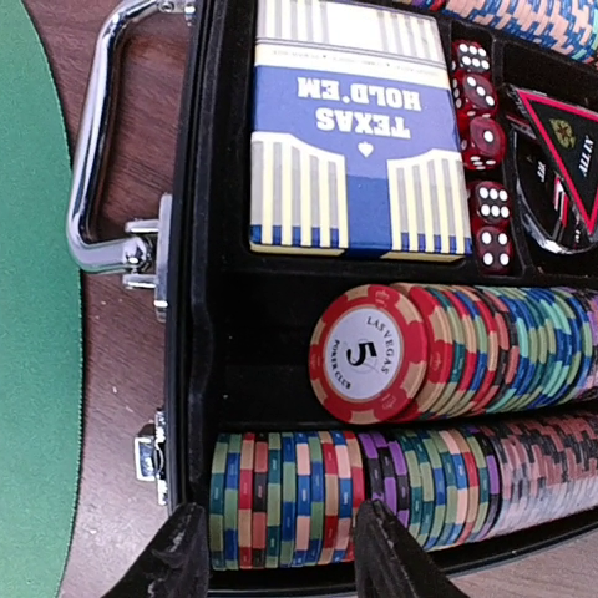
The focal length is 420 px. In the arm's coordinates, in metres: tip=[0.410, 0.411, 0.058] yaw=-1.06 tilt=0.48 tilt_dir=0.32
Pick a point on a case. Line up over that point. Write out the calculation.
Case: at (241, 310)
Where the gripper would land: (280, 521)
Error right in the image ~ -0.008 m
Error up in the image ~ 0.053 m
Image right, in the arm's axes = (cos(yaw), sin(yaw)) = (cos(-1.06), sin(-1.06)) = (0.489, -0.872)
Image up, in the arm's axes = (-sin(yaw), cos(yaw)) = (0.872, 0.489)
Move = error right * image right + error up * image up = -0.008 * (0.489, -0.872) + 0.053 * (0.872, 0.489) = (0.042, 0.033) m
New position = tip + move = (0.410, 0.411) + (0.042, 0.033) = (0.452, 0.444) m
Distance to move = sqrt(0.042**2 + 0.033**2) = 0.053 m
Lined up before moving (within 0.02 m)? 0.053 >= 0.02, so no
